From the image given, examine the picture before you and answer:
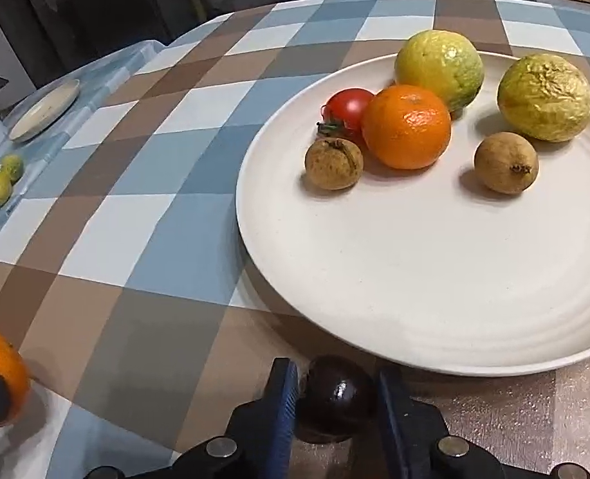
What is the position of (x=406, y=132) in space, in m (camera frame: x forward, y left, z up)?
(0.173, -0.050, 0.050)

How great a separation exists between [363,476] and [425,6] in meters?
0.435

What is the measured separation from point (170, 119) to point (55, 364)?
0.215 m

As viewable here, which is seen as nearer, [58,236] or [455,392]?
[455,392]

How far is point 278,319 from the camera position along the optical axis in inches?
6.46

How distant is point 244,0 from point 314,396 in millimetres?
2808

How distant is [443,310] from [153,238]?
162 mm

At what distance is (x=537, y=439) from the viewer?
104 millimetres

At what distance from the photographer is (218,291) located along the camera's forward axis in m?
0.182

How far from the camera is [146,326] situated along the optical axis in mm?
181

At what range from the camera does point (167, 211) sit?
231 millimetres

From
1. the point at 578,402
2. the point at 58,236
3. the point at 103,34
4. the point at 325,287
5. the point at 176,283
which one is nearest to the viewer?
the point at 578,402

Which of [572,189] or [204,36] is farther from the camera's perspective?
[204,36]

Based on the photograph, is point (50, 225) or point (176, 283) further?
point (50, 225)

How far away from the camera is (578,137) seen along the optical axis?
0.585ft

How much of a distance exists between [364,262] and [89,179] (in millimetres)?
245

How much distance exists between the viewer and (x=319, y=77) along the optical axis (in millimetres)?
293

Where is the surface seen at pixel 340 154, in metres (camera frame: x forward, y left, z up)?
(0.182, -0.021, 0.040)

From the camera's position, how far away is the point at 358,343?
0.120m

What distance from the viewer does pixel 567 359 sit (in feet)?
0.307

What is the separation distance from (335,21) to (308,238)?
0.304m

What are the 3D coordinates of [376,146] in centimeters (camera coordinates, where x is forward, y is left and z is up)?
(18.3, -3.8, 4.5)

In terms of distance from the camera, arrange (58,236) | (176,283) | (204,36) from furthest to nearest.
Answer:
(204,36) → (58,236) → (176,283)
